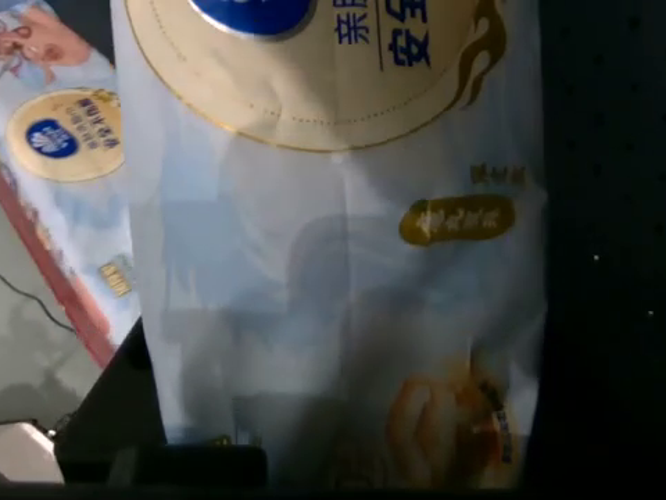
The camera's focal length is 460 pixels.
### Where along the depth axis is the point at (15, 329), counting from the camera? No need to be exact.
111 cm

### Where along the depth axis is the point at (655, 232), counting from the camera? No need to be exact.
29 cm

### Where along the depth axis is the point at (33, 392), counting from the camera? No need to be exact.
108 cm

### Where along the depth axis is the point at (100, 107), counting from the camera? No need to be exact.
24 cm

